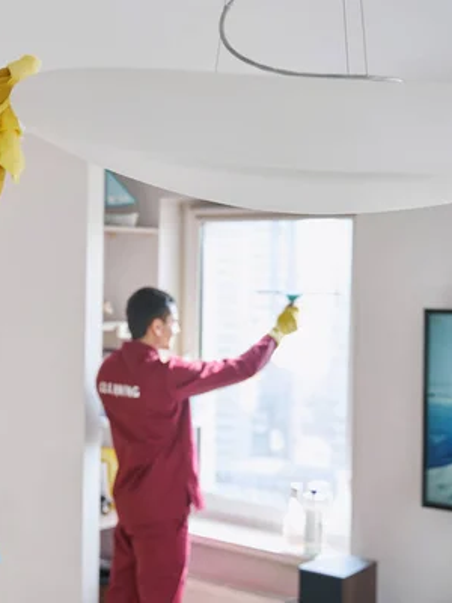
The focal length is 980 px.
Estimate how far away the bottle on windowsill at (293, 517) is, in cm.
408.2
